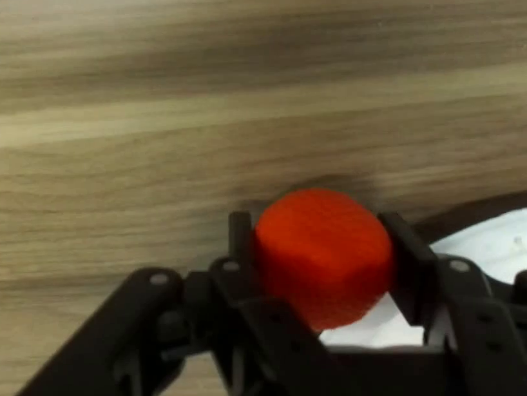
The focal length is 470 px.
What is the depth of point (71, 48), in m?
0.158
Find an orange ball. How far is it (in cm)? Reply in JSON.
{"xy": [321, 237], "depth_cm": 14.2}
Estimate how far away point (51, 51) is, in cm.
15.8
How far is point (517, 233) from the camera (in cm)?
15.9
